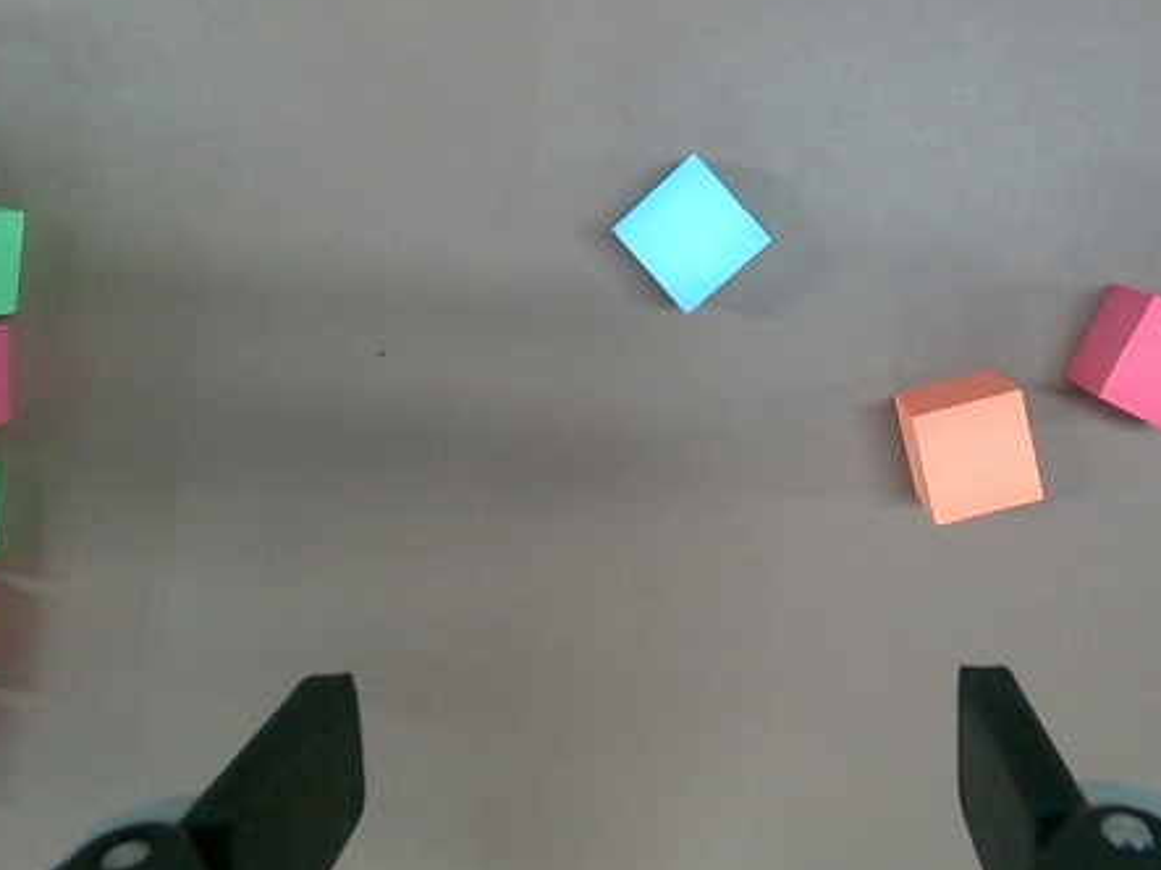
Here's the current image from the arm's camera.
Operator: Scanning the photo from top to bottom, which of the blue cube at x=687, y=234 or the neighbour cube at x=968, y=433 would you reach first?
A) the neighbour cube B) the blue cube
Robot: B
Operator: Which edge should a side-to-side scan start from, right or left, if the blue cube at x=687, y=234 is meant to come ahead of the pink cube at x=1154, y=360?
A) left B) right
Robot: A
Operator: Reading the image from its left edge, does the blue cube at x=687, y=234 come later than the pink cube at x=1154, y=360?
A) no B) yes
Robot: A
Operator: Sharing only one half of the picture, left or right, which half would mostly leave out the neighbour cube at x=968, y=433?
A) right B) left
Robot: B
